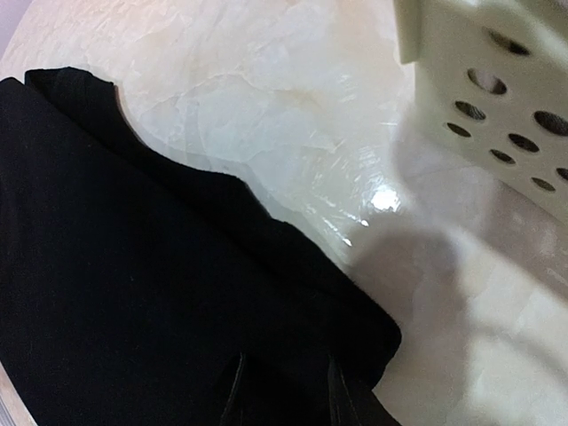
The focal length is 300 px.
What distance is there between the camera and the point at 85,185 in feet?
0.48

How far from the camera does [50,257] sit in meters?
0.14

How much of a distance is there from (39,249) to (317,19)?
7.90 inches

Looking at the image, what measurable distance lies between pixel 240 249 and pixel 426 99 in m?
0.08

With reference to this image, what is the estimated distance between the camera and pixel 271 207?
0.11 meters

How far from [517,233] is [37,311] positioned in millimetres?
241

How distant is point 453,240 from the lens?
9.0 cm

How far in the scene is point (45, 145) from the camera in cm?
16.2

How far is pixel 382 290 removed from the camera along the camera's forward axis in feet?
0.32

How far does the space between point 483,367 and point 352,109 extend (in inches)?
4.15

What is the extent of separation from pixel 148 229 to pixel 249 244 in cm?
5.2

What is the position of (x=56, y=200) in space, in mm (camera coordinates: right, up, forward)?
(-140, 7, 149)

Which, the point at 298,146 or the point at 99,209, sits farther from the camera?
the point at 99,209

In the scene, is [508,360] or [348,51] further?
[348,51]

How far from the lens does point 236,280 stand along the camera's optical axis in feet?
0.37

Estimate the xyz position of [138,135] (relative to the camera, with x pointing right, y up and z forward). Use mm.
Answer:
(-76, 40, 142)

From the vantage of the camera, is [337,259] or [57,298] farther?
[57,298]

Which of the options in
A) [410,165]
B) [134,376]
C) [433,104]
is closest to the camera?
[433,104]

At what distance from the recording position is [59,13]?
0.726 ft

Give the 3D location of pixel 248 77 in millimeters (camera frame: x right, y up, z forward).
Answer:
(-16, 58, 122)

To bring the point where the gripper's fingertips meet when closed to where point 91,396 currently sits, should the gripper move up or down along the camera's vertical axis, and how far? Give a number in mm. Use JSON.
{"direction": "down", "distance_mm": 48}

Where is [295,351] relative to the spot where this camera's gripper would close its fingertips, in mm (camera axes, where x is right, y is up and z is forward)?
(3, 2, 9)

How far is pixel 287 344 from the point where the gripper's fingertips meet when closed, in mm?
11

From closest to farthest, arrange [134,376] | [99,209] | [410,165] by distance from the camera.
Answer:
[410,165] < [134,376] < [99,209]

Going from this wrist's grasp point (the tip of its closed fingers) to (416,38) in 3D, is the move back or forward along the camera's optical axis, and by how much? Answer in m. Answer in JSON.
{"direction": "back", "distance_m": 0.051}

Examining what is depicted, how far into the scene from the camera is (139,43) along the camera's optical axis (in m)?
0.15

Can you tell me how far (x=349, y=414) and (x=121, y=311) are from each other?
11.5 cm
